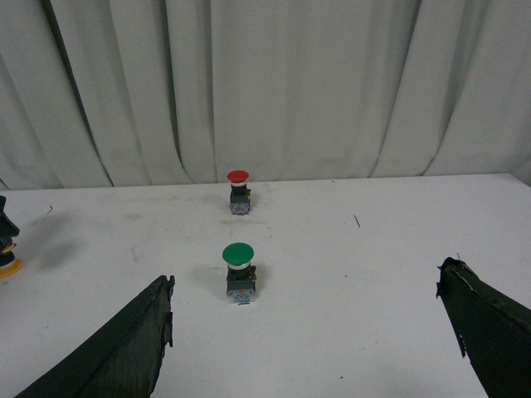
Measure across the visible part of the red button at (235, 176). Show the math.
Real size: about 3.7 cm
Endpoints: (227, 176), (248, 176)
Apparent size = 248 - 227 = 21 px
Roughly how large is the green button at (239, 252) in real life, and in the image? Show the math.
Real size: about 3.6 cm
Endpoints: (225, 260), (251, 247)
Apparent size = sqrt((251 - 225)^2 + (260 - 247)^2) = 29 px
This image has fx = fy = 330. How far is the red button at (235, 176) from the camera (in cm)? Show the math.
Distance = focal length * real size / apparent size = 330 * 3.7 / 21 = 58.1 cm
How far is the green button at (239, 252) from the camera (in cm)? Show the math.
Distance = focal length * real size / apparent size = 330 * 3.6 / 29 = 41.0 cm
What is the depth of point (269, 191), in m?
0.69
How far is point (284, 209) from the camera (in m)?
0.62
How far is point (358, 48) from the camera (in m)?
0.56
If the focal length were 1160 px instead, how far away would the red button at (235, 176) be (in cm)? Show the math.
Distance = focal length * real size / apparent size = 1160 * 3.7 / 21 = 204.4 cm
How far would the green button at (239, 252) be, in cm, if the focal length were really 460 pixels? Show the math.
Distance = focal length * real size / apparent size = 460 * 3.6 / 29 = 57.1 cm
